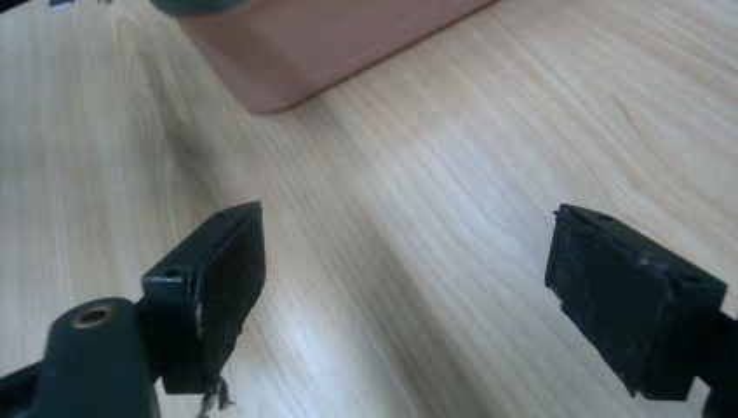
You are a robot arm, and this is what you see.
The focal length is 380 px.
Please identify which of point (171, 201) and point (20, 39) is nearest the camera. Closer: point (171, 201)
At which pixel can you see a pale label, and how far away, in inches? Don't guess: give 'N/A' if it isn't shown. N/A
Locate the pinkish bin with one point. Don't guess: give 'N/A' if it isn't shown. (321, 42)
